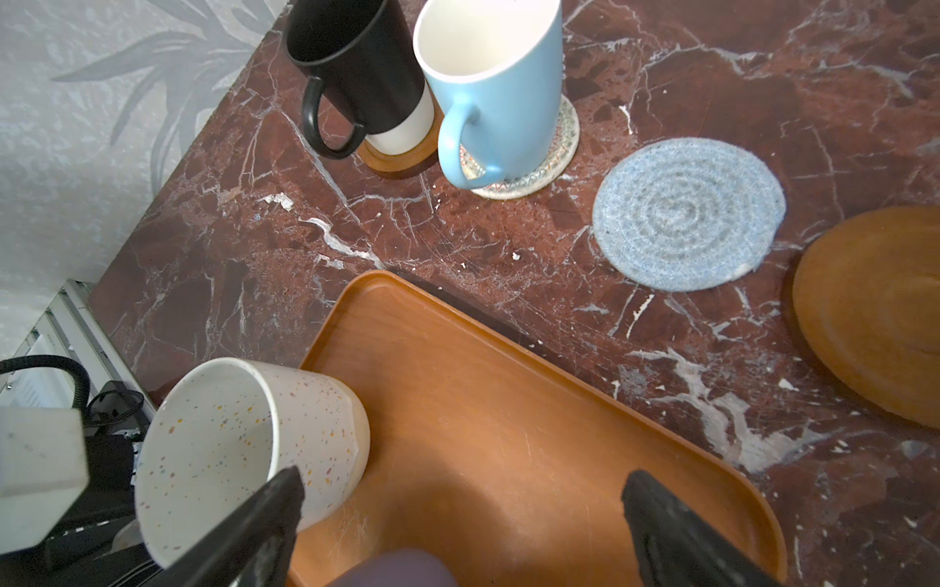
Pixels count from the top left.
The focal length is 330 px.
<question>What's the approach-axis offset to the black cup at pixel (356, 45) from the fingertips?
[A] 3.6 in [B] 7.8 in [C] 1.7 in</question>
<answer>B</answer>
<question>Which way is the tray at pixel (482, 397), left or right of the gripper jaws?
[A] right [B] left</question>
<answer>A</answer>
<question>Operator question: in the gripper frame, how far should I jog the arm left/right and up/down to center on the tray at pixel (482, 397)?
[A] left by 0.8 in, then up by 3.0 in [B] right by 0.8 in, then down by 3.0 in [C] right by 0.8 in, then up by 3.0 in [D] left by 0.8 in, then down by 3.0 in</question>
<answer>B</answer>
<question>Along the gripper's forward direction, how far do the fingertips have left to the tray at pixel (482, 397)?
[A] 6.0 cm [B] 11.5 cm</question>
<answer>B</answer>
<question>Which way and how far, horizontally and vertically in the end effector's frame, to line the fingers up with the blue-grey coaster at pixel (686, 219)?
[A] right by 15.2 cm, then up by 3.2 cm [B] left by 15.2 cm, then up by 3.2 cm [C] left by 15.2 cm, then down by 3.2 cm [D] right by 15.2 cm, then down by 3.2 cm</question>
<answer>A</answer>
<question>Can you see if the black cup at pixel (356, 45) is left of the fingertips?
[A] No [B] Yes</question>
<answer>B</answer>
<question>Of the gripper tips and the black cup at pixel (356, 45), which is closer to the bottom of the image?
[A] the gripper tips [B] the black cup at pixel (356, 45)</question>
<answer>A</answer>
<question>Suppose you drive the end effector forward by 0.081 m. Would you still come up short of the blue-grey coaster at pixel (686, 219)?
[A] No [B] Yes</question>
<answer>B</answer>
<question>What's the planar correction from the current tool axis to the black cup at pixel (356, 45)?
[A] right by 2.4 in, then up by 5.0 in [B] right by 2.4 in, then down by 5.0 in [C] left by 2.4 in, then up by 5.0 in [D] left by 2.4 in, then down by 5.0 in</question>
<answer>C</answer>
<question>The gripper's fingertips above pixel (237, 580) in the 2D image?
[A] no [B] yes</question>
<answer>B</answer>
